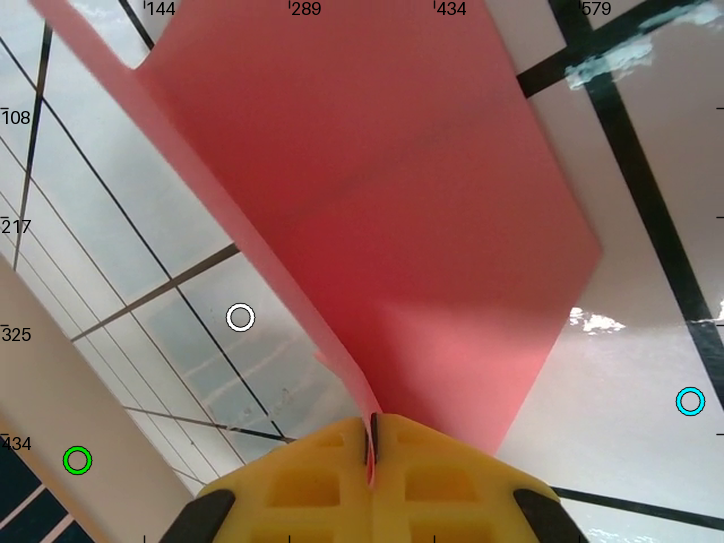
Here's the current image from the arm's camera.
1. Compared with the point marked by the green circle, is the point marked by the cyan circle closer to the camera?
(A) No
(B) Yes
(B)
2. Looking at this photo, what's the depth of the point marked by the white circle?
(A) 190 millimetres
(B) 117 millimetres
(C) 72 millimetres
(A)
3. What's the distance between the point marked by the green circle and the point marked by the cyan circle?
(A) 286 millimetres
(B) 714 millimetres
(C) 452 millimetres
(B)
